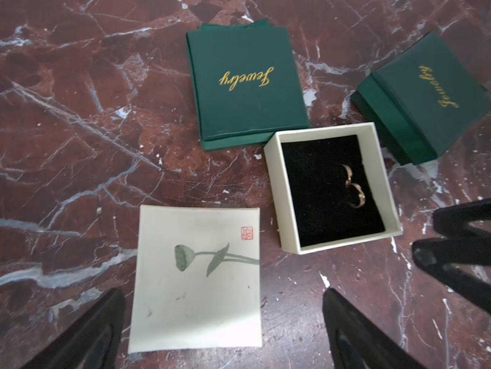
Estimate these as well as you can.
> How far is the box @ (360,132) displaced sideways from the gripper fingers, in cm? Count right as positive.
+11.5
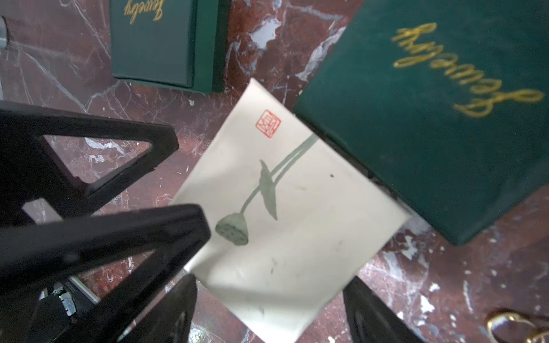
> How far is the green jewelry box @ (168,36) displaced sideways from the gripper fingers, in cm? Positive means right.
-6.2
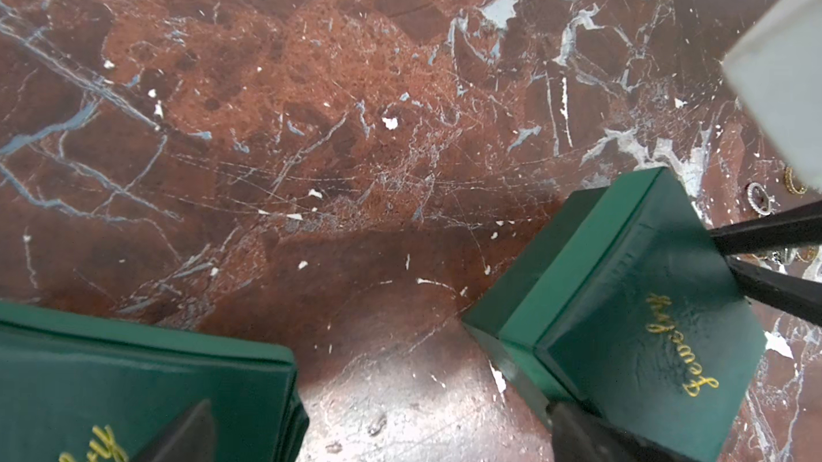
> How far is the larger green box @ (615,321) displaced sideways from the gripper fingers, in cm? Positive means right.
+7.3
